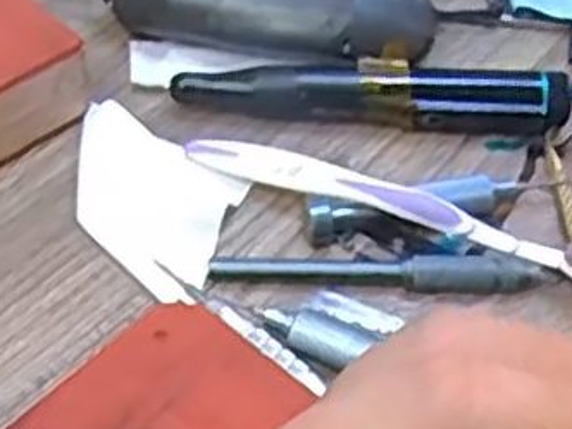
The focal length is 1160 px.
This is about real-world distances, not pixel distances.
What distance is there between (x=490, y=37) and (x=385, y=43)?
0.243ft

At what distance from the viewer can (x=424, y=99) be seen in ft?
1.54

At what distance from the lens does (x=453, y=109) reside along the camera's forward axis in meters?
0.47

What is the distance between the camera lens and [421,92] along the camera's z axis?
46.9 cm

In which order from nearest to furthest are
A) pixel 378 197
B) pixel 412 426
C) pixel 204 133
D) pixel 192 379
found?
pixel 412 426 < pixel 192 379 < pixel 378 197 < pixel 204 133

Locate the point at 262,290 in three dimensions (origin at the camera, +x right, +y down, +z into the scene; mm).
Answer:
(-9, 28, 425)

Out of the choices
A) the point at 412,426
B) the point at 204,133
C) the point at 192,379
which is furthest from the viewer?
the point at 204,133

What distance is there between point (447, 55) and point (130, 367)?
24.1cm

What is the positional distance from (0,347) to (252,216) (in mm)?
106

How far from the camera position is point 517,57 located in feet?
1.69

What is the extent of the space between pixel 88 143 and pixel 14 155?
2.9 centimetres

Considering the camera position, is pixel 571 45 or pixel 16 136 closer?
pixel 16 136

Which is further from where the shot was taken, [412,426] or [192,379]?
[192,379]

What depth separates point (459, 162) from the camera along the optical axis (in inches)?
18.66

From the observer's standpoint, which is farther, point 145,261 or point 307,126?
point 307,126

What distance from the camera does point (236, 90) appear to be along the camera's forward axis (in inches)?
18.46

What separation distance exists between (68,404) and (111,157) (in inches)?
5.68

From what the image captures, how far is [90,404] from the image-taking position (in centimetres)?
34.3

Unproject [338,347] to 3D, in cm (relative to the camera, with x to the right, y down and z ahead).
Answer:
(1.8, 4.5, 39.7)

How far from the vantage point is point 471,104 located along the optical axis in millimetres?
465

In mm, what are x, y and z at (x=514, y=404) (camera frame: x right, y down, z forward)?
(40, 33, 202)

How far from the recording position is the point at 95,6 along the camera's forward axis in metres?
0.52

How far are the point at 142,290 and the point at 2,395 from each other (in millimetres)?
63
